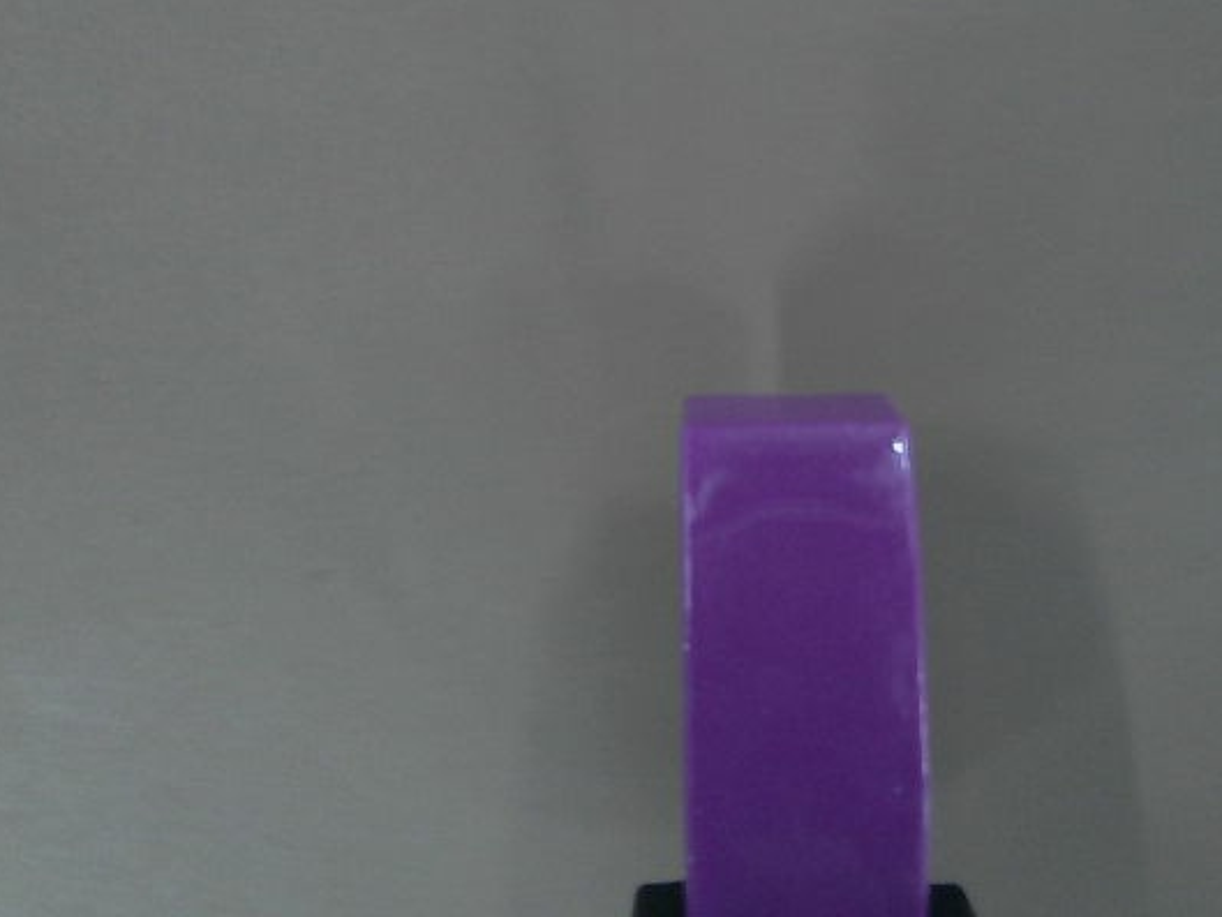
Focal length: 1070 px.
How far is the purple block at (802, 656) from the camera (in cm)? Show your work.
Real size ≈ 3.0 cm
Opposite edges: (686, 658), (922, 655)
Apparent size = √((922 - 686)² + (658 - 655)²) = 236 px
Depth = focal length × real size / apparent size = 1070 × 3.0 / 236 = 13.6 cm
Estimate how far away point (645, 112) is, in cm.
17.8
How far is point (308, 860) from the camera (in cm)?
19.6
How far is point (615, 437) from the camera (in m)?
0.186
